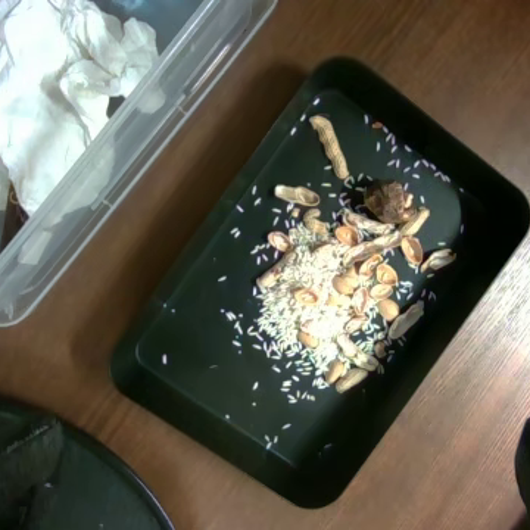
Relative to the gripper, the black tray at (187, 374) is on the left.
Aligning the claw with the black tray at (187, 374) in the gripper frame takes 75 millimeters to the left and 152 millimeters down.
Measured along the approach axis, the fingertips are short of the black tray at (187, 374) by 218 millimeters.
